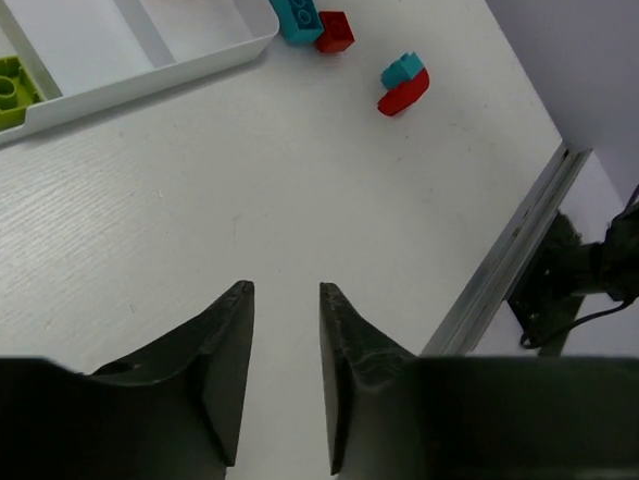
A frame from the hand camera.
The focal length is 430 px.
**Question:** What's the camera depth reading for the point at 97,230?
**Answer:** 10.7 inches

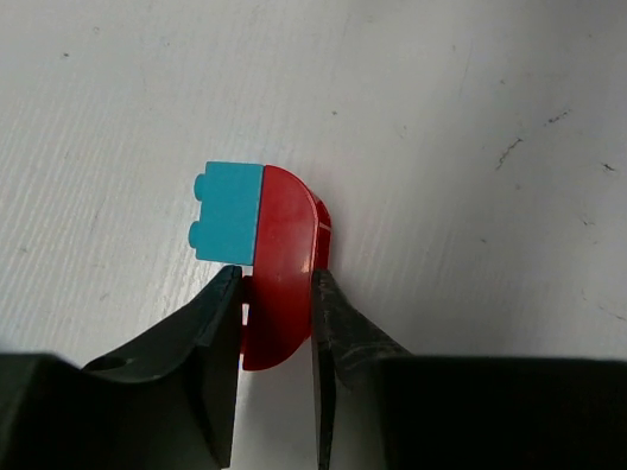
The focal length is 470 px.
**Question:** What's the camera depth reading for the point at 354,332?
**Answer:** 3.6 inches

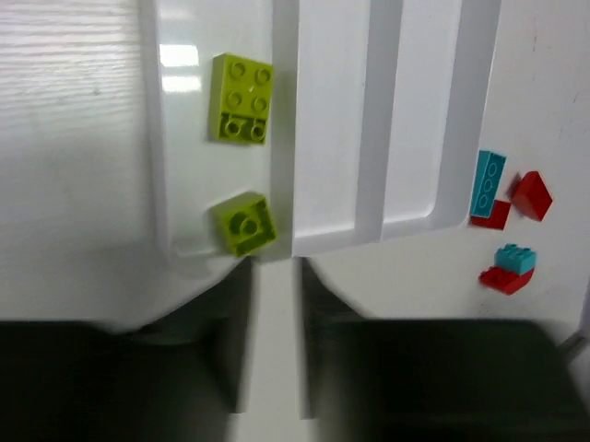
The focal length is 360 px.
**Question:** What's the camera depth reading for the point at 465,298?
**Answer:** 16.8 inches

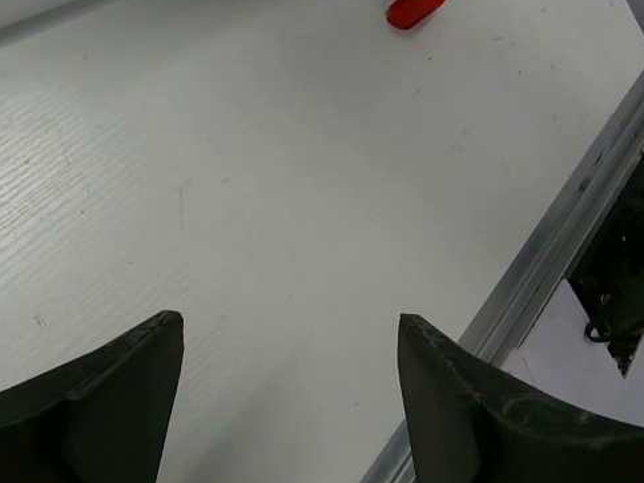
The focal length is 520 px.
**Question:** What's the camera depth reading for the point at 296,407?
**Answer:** 12.1 inches

